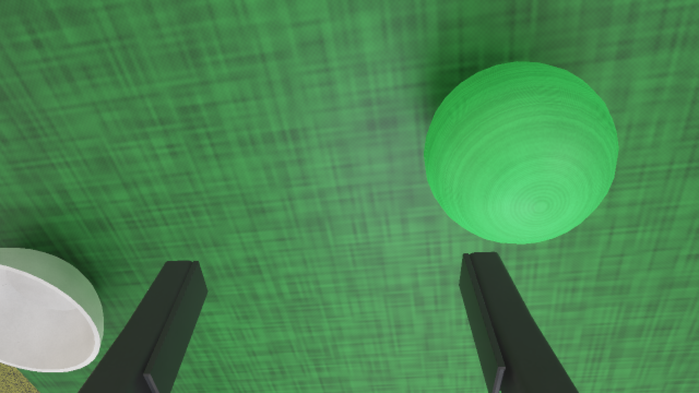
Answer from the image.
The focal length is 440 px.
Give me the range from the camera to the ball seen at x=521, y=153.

14.1 cm

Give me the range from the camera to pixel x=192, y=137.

21.8 cm

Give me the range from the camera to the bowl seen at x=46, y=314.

29.2 cm

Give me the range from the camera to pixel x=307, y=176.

22.7 cm

